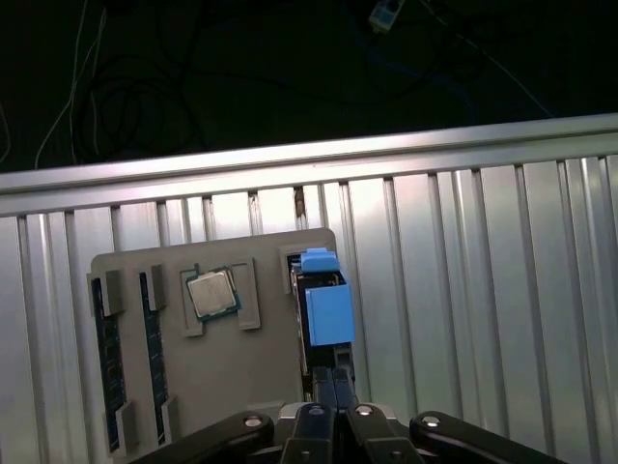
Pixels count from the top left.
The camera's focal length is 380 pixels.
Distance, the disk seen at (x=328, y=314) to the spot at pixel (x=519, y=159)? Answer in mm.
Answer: 267 millimeters
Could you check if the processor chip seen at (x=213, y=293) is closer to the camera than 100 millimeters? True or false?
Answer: false
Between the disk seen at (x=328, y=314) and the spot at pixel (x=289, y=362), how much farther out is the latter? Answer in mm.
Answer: 149 millimeters
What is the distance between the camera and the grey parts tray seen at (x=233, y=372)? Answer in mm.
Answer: 320 millimeters
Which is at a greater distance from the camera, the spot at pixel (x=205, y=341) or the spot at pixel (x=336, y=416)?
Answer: the spot at pixel (x=205, y=341)
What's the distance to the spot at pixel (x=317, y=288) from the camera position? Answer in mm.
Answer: 173 millimeters
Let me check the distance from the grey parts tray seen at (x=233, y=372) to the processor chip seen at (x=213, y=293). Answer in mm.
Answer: 70 millimeters
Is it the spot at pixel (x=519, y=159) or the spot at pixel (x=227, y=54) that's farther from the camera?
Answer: the spot at pixel (x=227, y=54)
